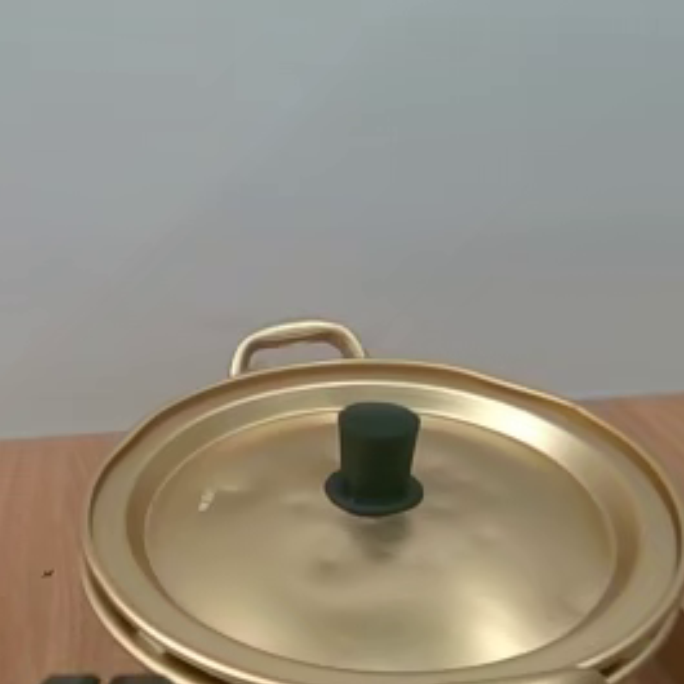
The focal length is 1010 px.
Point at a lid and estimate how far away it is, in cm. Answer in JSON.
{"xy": [360, 530], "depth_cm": 27.1}
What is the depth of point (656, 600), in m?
0.247
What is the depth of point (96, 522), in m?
0.289
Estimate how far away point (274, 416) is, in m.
0.340
